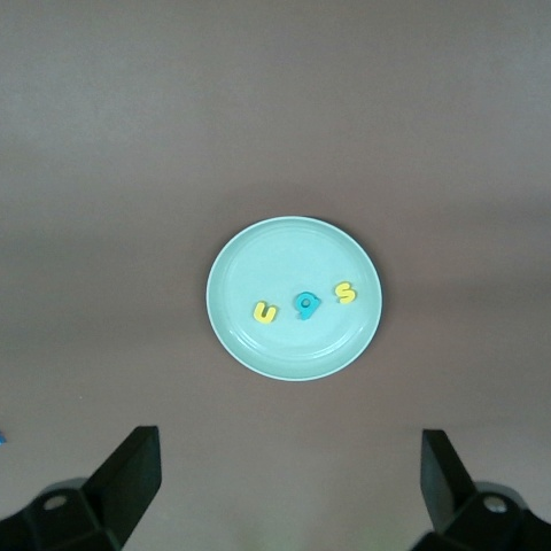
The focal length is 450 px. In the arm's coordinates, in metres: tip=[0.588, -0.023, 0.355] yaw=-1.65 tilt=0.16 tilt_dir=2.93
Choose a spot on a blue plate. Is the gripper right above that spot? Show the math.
Blue plate: at (294, 293)
Going straight down, the gripper lands at: (317, 245)
Gap right in the picture: about -0.029 m
Gap up in the picture: about -0.057 m
Picture right, in the arm's axes = (cos(yaw), sin(yaw)) = (cos(-1.65), sin(-1.65)) = (-0.079, -0.997)
Picture up, in the arm's axes = (-sin(yaw), cos(yaw)) = (0.997, -0.079)
Move = gap right * picture right + gap up * picture up = -0.029 * (-0.079, -0.997) + (-0.057) * (0.997, -0.079) = (-0.055, 0.033) m
Goal = tip + move = (0.588, -0.023) + (-0.055, 0.033) = (0.533, 0.010) m
Length of the move = sqrt((-0.055)^2 + 0.033^2) = 0.064 m
Lined up (within 0.02 m)? 0.064 >= 0.02, so no
